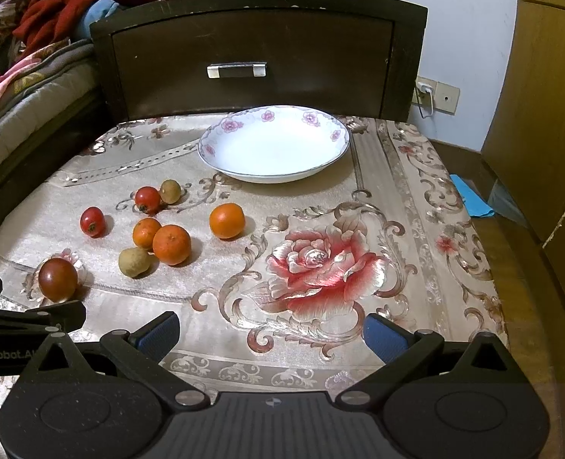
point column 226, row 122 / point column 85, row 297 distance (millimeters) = 281
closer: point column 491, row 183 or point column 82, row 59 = point column 82, row 59
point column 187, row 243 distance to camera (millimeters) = 231
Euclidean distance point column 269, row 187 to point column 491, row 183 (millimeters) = 803
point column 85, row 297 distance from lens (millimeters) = 208
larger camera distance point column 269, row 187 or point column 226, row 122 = point column 226, row 122
